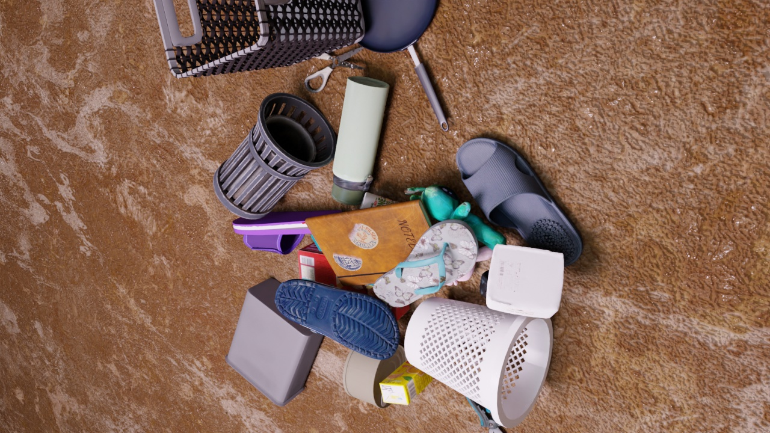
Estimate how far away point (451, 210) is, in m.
0.883
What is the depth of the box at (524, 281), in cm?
87.7
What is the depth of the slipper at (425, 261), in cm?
93.5
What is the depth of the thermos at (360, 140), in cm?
101.2
